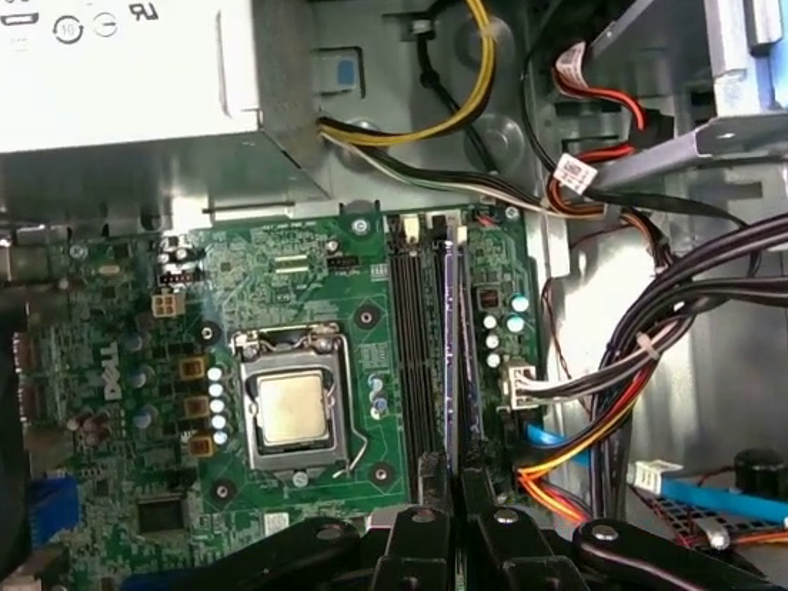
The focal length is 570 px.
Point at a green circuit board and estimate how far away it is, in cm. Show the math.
Position in the image: (137, 366)
Edge pixels: (48, 420), (400, 384)
Size in the image = √((400 - 48)² + (420 - 384)²) = 354 px
Physical size ≈ 16.5 cm
Distance from the camera = focal length × physical size / size in the image = 570 × 16.5 / 354 = 26.6 cm
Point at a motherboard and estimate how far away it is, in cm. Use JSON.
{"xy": [239, 383], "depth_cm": 26.2}
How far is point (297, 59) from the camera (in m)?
0.203
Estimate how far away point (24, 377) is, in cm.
26.0
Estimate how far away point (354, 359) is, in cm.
26.9
